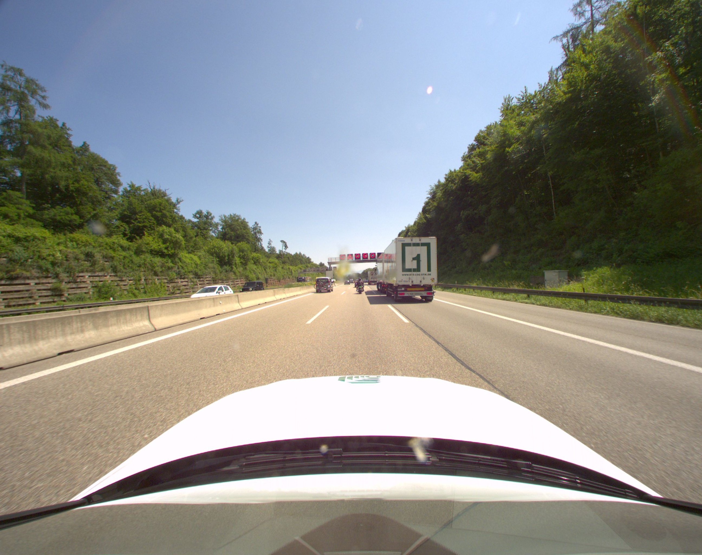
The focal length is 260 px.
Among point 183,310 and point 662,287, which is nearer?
point 183,310

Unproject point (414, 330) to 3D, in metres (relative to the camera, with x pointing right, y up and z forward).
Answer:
(1.66, -1.53, 7.50)

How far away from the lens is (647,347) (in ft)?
17.6

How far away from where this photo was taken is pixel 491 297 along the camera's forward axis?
18.2 m

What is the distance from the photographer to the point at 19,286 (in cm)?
2279

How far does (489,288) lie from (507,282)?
54.3 inches

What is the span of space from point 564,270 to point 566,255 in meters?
6.74

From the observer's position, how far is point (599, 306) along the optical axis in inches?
414

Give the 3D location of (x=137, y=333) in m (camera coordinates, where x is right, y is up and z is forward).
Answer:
(-6.25, -1.62, 7.50)

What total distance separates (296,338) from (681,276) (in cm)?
1552

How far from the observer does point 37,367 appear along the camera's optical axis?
15.5 feet

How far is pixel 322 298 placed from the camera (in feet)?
67.4

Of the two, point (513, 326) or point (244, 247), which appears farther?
point (244, 247)

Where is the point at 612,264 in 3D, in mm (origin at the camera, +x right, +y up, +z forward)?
(14888, 626, 15255)

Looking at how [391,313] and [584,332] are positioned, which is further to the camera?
[391,313]

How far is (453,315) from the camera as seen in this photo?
34.0 ft

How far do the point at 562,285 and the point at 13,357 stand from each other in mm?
22586

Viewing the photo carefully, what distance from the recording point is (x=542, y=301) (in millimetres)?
13577

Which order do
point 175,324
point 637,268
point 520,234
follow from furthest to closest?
1. point 520,234
2. point 637,268
3. point 175,324

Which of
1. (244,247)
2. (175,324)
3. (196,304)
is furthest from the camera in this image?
(244,247)

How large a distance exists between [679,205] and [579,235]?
28.1ft

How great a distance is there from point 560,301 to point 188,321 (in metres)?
16.1

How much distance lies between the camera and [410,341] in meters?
6.22
